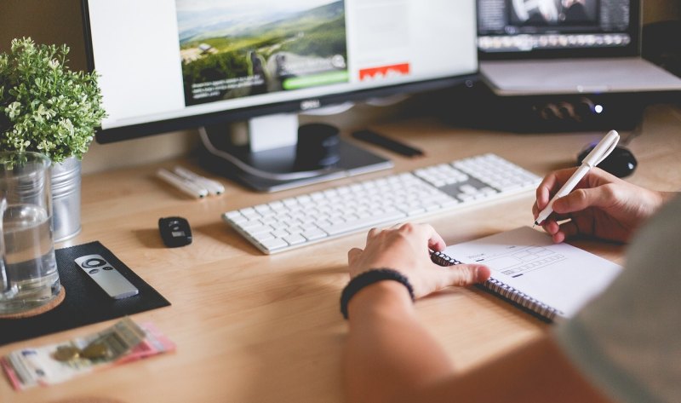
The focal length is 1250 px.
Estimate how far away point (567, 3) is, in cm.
173.6
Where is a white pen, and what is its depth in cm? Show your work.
Position in the image: (582, 170)
Opposite edges: (535, 224), (617, 133)
Span in the image = sqrt((617 - 535)**2 + (224 - 133)**2) = 122 px
Physical span ~ 13.7 cm
Distance = focal length * physical span / span in the image = 1250 * 13.7 / 122 = 140.4 cm
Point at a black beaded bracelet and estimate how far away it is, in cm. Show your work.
Position in the image: (370, 280)
Opposite edges: (340, 295), (403, 274)
Span in the image = sqrt((403 - 340)**2 + (295 - 274)**2) = 66 px
Physical span ~ 6.3 cm
Distance = focal length * physical span / span in the image = 1250 * 6.3 / 66 = 119.3 cm
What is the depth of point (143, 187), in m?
1.587
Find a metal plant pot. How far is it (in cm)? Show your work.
Position in the image: (65, 198)
Opposite edges: (65, 239), (69, 157)
Span in the image = sqrt((69 - 65)**2 + (239 - 157)**2) = 82 px
Physical span ~ 9.3 cm
Distance = focal length * physical span / span in the image = 1250 * 9.3 / 82 = 141.8 cm
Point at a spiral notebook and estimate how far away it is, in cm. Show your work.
Position in the image: (535, 271)
Opposite edges: (435, 252), (607, 286)
Span in the image = sqrt((607 - 435)**2 + (286 - 252)**2) = 175 px
Physical span ~ 18.2 cm
Distance = focal length * physical span / span in the image = 1250 * 18.2 / 175 = 130.0 cm
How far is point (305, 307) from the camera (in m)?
1.266
